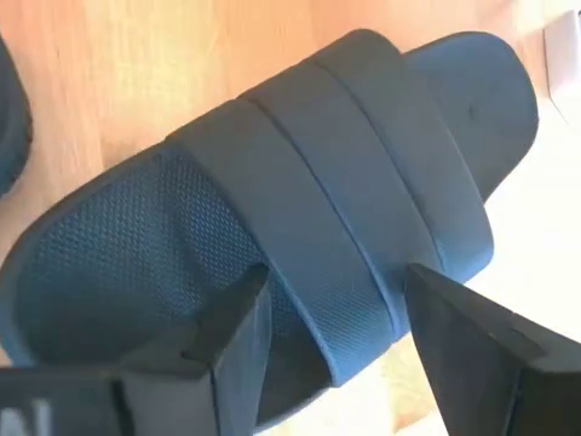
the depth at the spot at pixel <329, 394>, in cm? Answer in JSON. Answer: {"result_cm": 15.3}
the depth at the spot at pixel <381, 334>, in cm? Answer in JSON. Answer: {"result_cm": 10.9}
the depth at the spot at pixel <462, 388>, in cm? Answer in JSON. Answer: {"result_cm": 7.4}
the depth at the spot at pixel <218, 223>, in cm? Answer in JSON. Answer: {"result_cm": 10.7}
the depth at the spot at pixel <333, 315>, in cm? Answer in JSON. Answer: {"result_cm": 10.4}
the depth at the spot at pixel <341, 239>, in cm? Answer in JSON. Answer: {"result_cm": 10.5}
